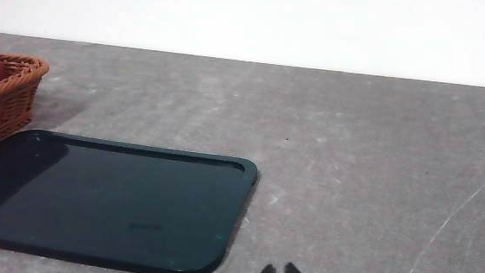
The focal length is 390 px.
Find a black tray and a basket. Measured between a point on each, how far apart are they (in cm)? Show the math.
Black tray: at (147, 210), depth ~ 32.8 cm
Basket: at (15, 92), depth ~ 41.1 cm
Offset across the image ~ 20.5 cm
Depth offset = 41.1 - 32.8 = 8.3 cm
Total distance = sqrt(offset across the image**2 + depth offset**2) = sqrt(20.5**2 + 8.3**2) = 22.1 cm
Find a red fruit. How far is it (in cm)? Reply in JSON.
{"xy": [1, 73], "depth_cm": 42.3}
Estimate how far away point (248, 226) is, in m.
0.325
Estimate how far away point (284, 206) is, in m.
0.351
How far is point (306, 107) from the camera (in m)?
0.550
